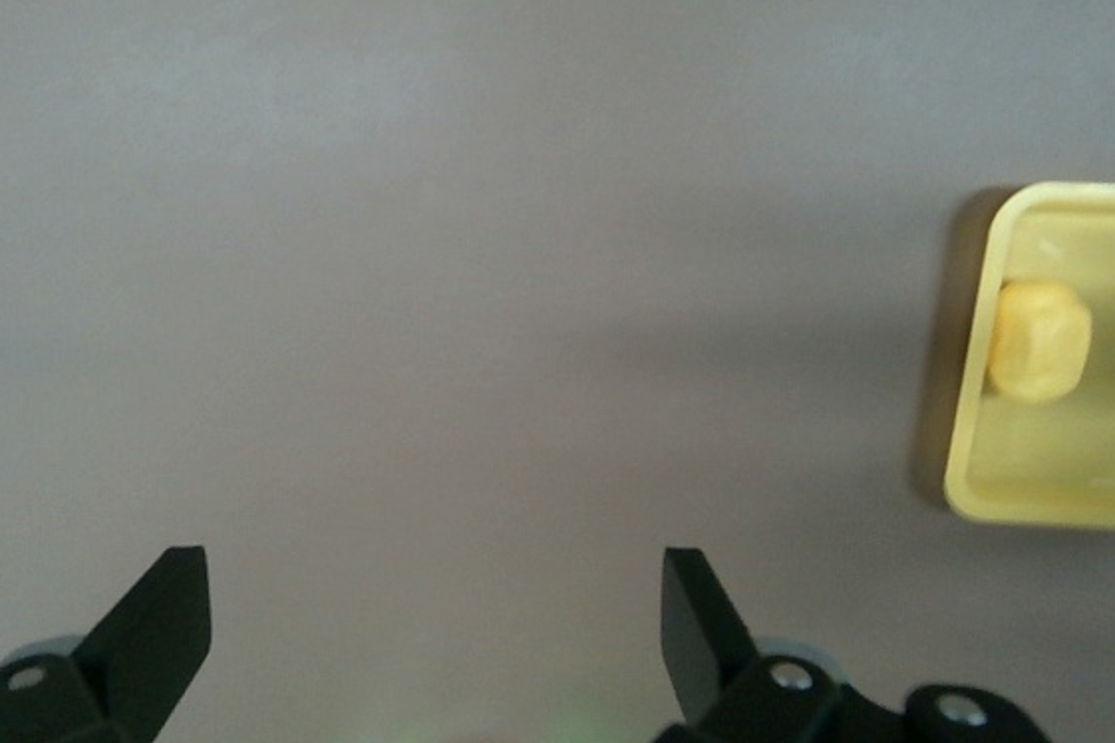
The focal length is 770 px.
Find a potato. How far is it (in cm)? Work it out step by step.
Position in the image: (1040, 342)
Edge pixels: (1026, 404), (1053, 282)
Span in pixels = √((1053 − 1026)² + (404 − 282)²) = 125 px
True span ≈ 9.0 cm
Distance = focal length × true span / span in pixels = 770 × 9.0 / 125 = 55.4 cm
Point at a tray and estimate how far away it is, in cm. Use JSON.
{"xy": [962, 422], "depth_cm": 58.6}
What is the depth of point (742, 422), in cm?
61.8
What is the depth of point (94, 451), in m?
0.67
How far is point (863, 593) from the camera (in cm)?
64.3
